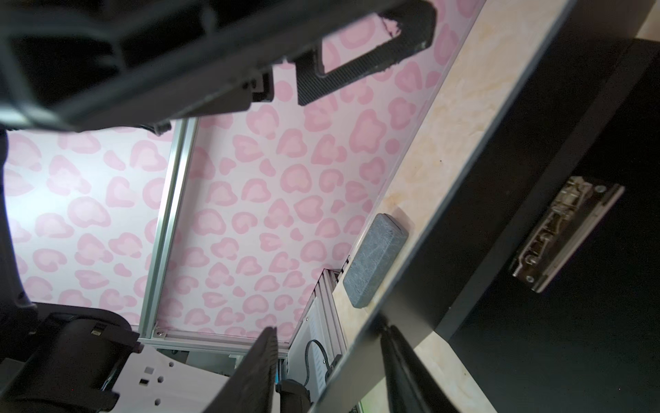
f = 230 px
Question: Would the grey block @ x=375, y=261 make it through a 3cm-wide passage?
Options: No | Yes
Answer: No

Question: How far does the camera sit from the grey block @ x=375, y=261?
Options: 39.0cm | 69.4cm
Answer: 39.0cm

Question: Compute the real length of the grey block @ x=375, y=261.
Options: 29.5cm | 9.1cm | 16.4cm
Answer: 16.4cm

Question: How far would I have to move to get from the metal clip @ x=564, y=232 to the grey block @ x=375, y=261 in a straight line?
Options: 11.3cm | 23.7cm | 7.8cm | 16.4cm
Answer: 23.7cm

